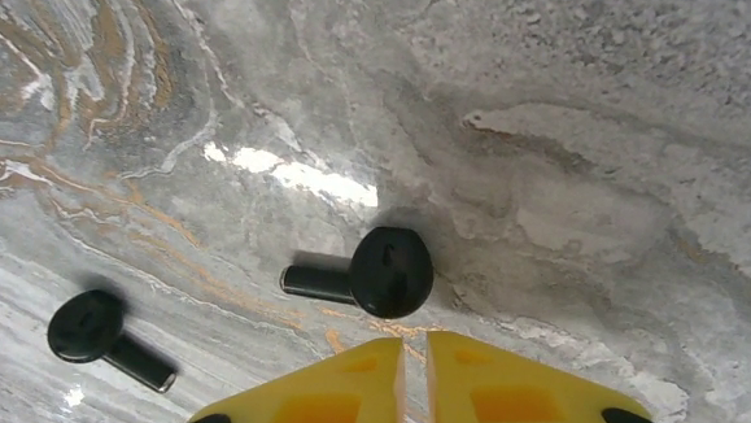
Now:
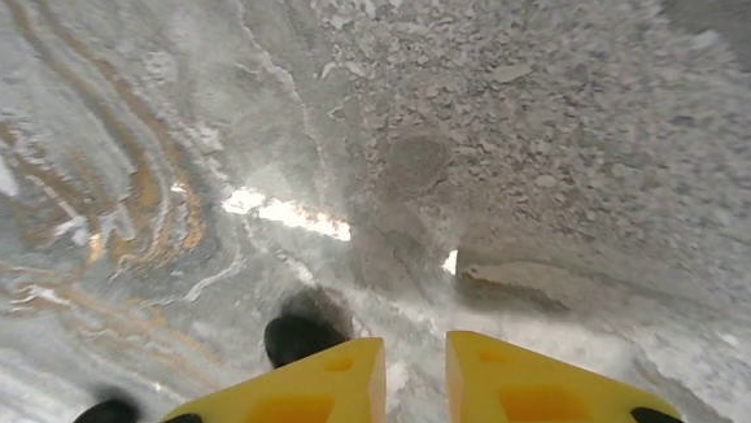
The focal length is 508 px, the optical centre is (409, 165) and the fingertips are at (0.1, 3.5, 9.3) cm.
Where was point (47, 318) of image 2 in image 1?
[25, 198]
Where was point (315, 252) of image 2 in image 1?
[296, 103]
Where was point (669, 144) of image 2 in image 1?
out of view
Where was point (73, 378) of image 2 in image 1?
[58, 266]
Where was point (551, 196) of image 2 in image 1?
[569, 13]
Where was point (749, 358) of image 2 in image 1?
out of view
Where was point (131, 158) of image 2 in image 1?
out of view
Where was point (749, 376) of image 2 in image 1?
out of view
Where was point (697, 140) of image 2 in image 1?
out of view
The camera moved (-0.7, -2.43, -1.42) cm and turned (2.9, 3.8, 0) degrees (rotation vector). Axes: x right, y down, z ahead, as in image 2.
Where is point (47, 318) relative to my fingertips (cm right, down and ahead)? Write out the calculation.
Same point in image 1: (25, 198)
Lens distortion: small
Corrected for the turn = (25, 198) rotated by (-2.9, -3.8, 0) degrees = (-33, 226)
Disparity in y = 226 - 318 = -92 px
Pixels from centre = 226 - 165 = 61 px
Depth = (focal length * move down - pixels from centre * move ahead) / disparity = (508 * (-2.43) - 61 * (-1.42)) / (-92) = (-1234.44 - (-86.62)) / (-92) = -1147.82 / (-92) = 12.5 cm
Right of the camera = (x - centre x) * depth / focal length = (47 - 409) * 12.5 / 508 = -8.9 cm
Down from the camera = (y - centre y) * depth / focal length = (318 - 165) * 12.5 / 508 = 3.8 cm
From the fingertips = (right, down, depth) - fingertips = (-8.9, 3.8, 12.5) - (0.1, 3.5, 9.3) = (-9.0, 0.3, 3.2) cm
Would closing now pinch that exact spot? no
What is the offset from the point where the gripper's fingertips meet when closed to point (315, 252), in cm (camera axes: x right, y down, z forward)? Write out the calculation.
Same point in image 1: (296, 103)
Lens distortion: small
Corrected for the turn = (296, 103) rotated by (-2.9, -3.8, 0) degrees = (261, 128)
Disparity in y = 128 - 252 = -124 px
Pixels from centre = 128 - 165 = -37 px
Depth = (focal length * move down - pixels from centre * move ahead) / disparity = (508 * (-2.43) - (-37) * (-1.42)) / (-124) = (-1234.44 - 52.54) / (-124) = -1286.98 / (-124) = 10.4 cm
Right of the camera = (x - centre x) * depth / focal length = (315 - 409) * 10.4 / 508 = -1.9 cm
Down from the camera = (y - centre y) * depth / focal length = (252 - 165) * 10.4 / 508 = 1.8 cm
From the fingertips = (right, down, depth) - fingertips = (-1.9, 1.8, 10.4) - (0.1, 3.5, 9.3) = (-2.0, -1.7, 1.1) cm
Would closing now pinch that exact spot? no
